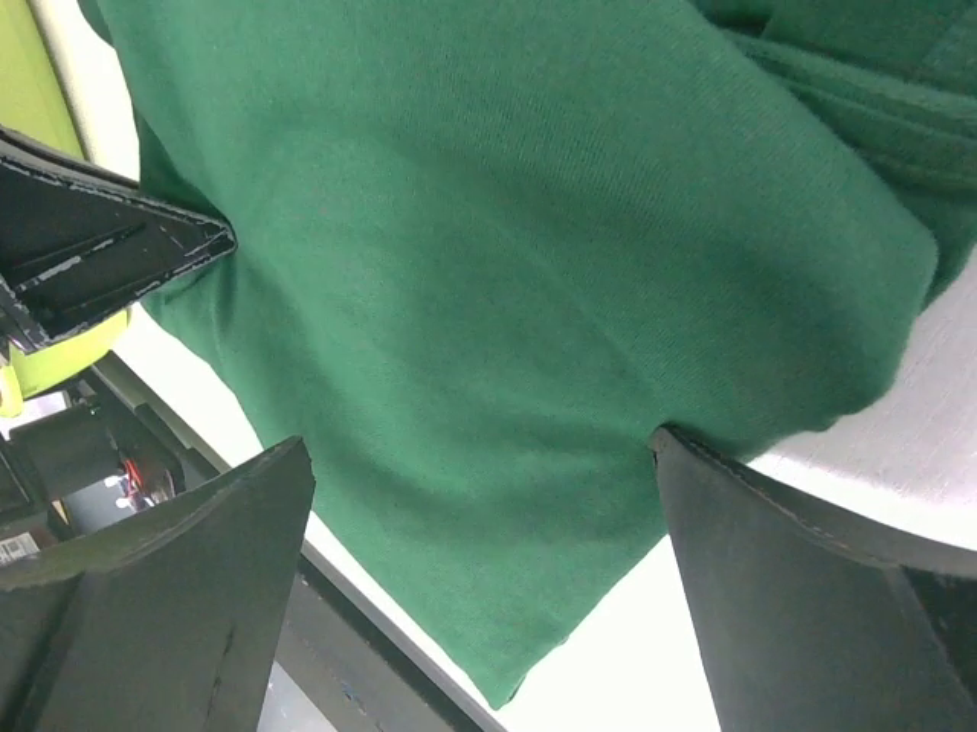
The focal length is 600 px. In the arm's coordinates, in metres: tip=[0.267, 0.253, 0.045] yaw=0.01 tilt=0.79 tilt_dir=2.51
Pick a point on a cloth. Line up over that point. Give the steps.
Cloth: at (544, 232)
Spot straight below the gripper: (533, 411)
Gap right in the image ≈ 0.003 m
Gap up in the image ≈ 0.050 m
Image right, in the arm's axes = (cos(yaw), sin(yaw)) = (cos(0.01), sin(0.01)) = (1.000, 0.010)
Image up, in the arm's axes = (-sin(yaw), cos(yaw)) = (-0.010, 1.000)
Move = gap right × image right + gap up × image up = 0.003 × (1.000, 0.010) + 0.050 × (-0.010, 1.000) = (0.003, 0.050) m
New position = tip + move = (0.267, 0.253) + (0.003, 0.050) = (0.270, 0.303) m
Distance to move = √(0.003² + 0.050²) = 0.050 m
Lined up to begin with (within 0.02 m)? 0.050 ≥ 0.02, so no
